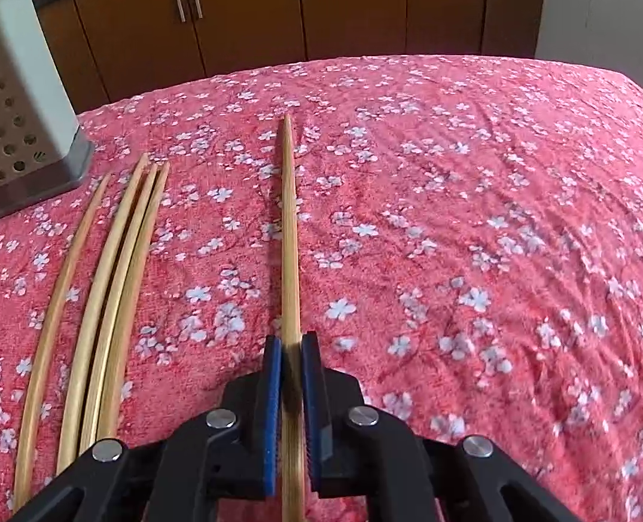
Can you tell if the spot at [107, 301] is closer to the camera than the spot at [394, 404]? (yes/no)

no

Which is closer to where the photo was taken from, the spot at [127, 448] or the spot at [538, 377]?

the spot at [127, 448]

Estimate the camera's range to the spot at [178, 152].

211 mm

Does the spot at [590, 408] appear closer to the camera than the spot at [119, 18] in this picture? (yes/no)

yes

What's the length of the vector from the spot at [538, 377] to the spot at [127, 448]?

133 mm

